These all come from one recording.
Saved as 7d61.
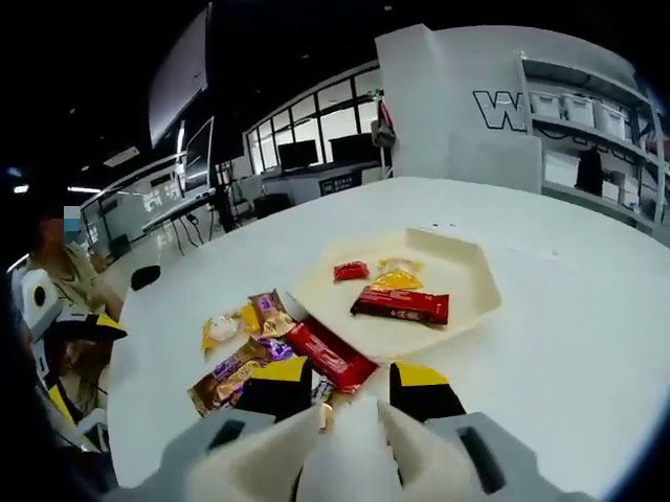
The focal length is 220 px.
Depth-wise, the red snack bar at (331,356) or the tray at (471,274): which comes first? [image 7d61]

red snack bar

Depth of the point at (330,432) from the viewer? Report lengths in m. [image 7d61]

0.114

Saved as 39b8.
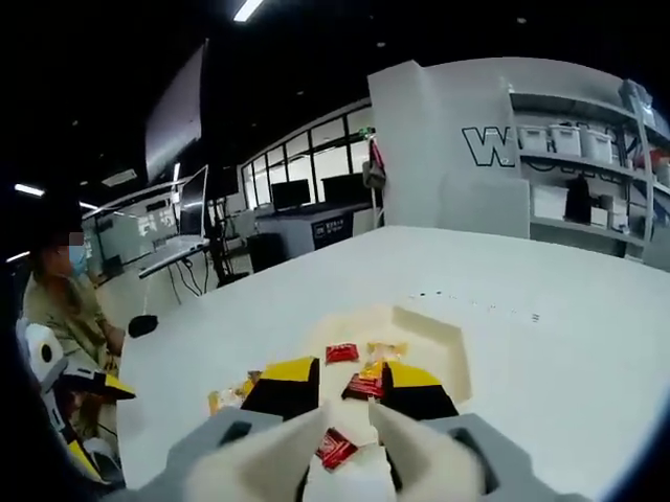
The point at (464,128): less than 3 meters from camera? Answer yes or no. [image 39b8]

Yes

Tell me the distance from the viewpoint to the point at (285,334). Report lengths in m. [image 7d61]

0.189

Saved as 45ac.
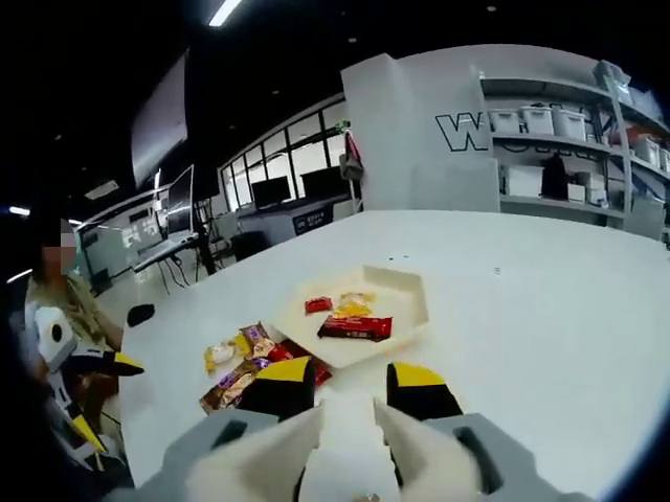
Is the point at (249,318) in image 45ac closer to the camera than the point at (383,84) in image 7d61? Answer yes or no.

Yes

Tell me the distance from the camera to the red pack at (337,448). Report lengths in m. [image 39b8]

0.146

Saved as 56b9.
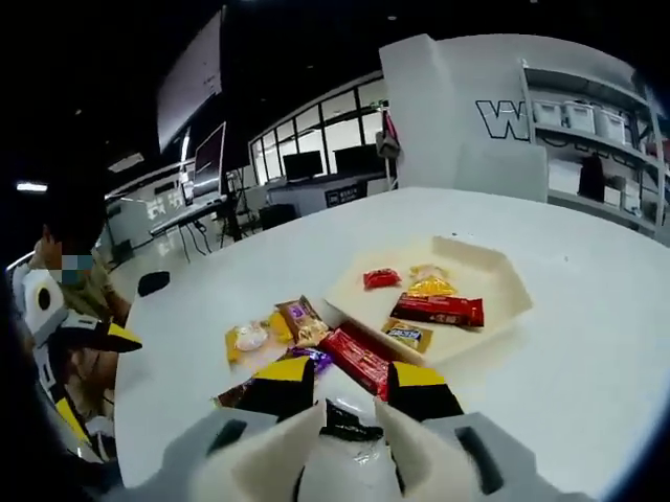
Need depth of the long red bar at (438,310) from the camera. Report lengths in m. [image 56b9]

0.184

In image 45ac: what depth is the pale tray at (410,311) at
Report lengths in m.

0.287

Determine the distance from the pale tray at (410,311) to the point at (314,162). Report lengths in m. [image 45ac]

3.863

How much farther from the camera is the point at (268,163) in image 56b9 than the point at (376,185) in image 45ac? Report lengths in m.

2.236

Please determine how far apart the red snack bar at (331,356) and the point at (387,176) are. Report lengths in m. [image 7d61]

2.622

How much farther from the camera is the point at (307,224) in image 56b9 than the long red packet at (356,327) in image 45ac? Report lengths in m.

0.353

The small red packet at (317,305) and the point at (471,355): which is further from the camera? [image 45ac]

small red packet at (317,305)

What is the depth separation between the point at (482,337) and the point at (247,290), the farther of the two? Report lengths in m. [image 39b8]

0.267

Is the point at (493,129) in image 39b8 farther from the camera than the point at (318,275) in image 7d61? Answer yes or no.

Yes

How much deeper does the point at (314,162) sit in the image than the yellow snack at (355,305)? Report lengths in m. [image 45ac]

3.331

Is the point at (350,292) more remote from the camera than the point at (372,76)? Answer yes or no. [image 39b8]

No

